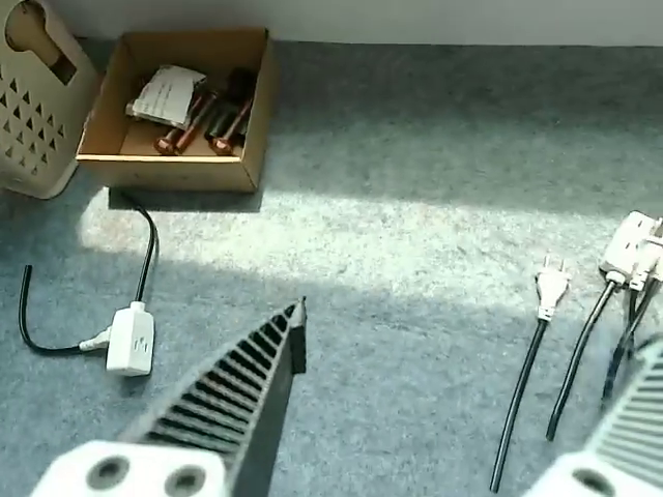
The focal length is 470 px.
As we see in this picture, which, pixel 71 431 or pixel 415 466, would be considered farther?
pixel 71 431

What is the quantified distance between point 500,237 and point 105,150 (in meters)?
0.370

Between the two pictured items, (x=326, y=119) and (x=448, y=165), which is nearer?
(x=448, y=165)

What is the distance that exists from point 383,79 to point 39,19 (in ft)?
1.027

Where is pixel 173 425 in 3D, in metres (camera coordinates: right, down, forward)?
(-0.029, 0.033, 0.087)

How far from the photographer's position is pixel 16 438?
37.3 cm

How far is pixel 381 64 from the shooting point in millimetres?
479

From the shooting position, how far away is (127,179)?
0.441 m

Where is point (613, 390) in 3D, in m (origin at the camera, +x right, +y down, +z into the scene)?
(0.194, 0.097, 0.323)

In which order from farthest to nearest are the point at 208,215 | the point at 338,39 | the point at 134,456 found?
the point at 338,39
the point at 208,215
the point at 134,456

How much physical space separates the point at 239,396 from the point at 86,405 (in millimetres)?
345

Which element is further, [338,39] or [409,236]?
[338,39]

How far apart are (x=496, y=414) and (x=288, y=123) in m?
0.319

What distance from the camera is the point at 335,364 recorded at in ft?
1.179

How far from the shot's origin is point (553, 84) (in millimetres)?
438

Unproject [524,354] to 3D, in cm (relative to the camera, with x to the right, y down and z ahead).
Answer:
(14.1, 7.7, 34.3)

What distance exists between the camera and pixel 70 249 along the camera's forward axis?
17.37 inches

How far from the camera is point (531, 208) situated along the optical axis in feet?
1.277

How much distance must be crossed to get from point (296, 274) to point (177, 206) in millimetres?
140

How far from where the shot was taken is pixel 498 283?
0.367 metres

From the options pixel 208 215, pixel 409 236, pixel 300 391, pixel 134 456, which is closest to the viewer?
pixel 134 456

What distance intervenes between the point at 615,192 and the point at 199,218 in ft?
1.178

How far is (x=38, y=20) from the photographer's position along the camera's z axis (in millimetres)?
402
